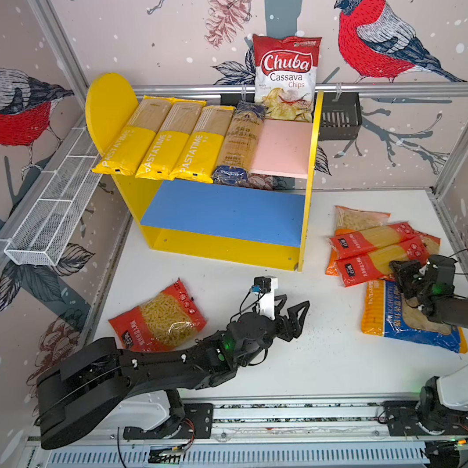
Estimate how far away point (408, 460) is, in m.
0.702
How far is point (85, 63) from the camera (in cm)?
90.3
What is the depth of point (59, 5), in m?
0.785
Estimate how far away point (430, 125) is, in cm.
107.0
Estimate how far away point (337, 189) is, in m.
1.264
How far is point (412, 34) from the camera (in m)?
0.863
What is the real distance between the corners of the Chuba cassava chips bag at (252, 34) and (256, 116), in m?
0.229
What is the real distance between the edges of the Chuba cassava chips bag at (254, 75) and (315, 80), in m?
0.168
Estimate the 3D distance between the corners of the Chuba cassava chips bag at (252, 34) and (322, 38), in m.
0.187
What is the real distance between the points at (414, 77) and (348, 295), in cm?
67.6
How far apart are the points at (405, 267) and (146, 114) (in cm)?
79.3
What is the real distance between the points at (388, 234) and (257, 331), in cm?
61.3
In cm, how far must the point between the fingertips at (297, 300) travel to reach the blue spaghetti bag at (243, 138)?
41.0
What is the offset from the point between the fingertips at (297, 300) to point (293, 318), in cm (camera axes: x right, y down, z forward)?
-1.5, 1.5, -9.2
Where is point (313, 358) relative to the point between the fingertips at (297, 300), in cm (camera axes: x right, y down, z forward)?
4.7, 17.1, 6.4
